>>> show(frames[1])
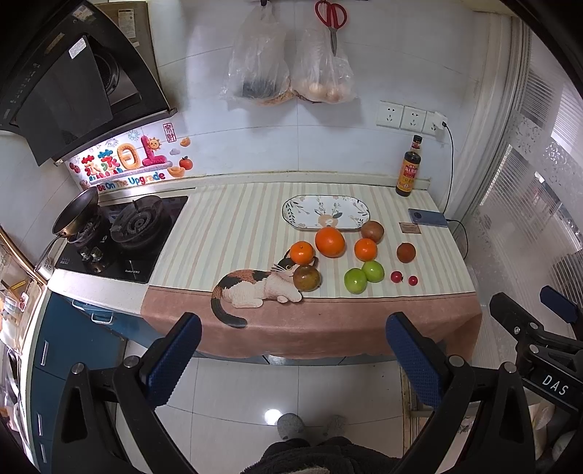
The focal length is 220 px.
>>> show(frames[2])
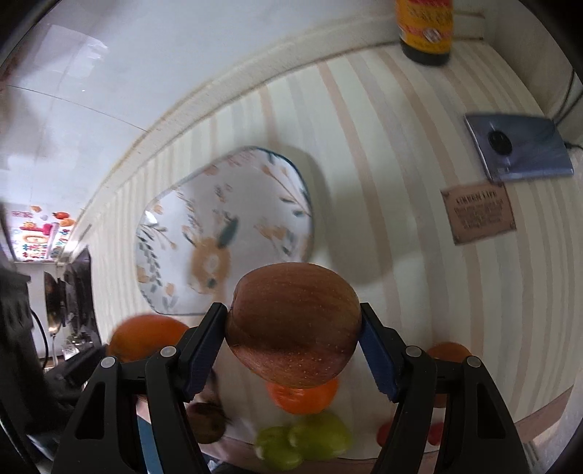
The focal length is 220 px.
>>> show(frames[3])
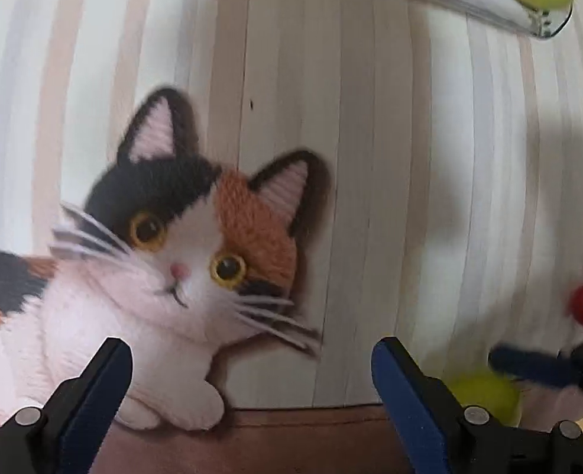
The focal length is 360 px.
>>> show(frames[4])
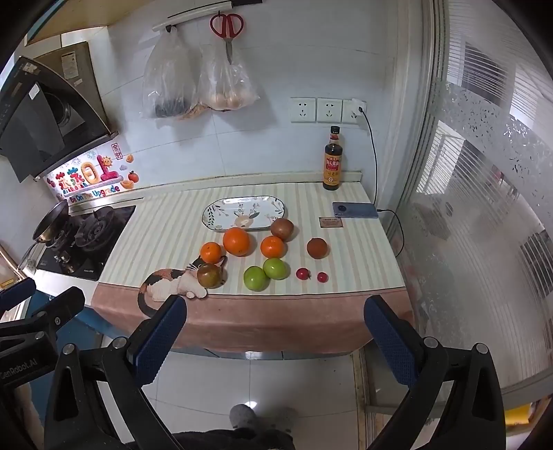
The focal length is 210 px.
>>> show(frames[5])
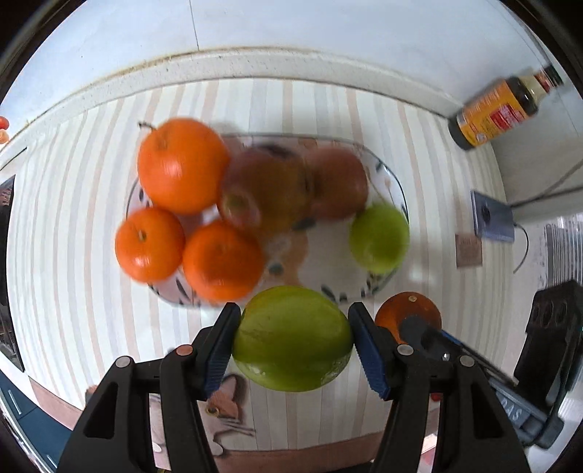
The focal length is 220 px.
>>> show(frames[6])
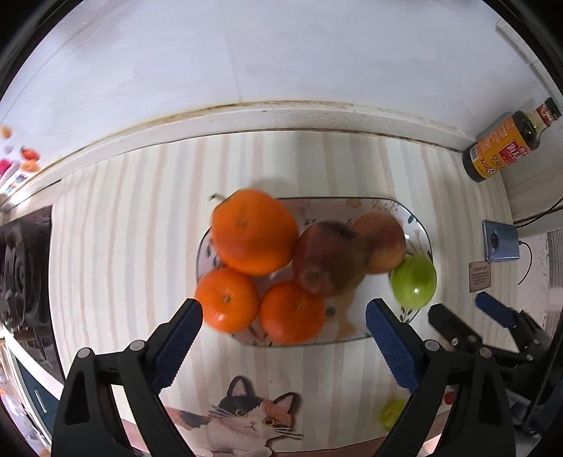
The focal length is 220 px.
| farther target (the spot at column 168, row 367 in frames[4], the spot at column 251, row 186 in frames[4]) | the spot at column 168, row 367 in frames[4] |
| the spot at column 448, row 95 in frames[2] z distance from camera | 15.2 cm |
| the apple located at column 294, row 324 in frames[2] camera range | 8.3 cm |
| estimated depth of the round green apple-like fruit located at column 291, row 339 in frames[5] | 8.8 cm |
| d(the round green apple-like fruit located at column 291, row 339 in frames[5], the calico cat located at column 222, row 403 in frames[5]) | 20.5 cm |
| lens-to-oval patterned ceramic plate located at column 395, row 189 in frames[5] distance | 23.6 cm |
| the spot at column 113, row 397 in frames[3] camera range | 8.8 cm |
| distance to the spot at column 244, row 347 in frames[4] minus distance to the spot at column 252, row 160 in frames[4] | -21.8 cm |
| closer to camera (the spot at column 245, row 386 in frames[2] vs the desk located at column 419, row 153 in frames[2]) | the desk located at column 419, row 153 in frames[2] |
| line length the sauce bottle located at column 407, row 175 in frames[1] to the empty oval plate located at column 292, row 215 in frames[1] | 45.5 cm |
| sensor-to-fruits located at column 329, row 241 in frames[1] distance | 58.2 cm |
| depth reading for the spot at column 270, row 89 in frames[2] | 23.8 cm |
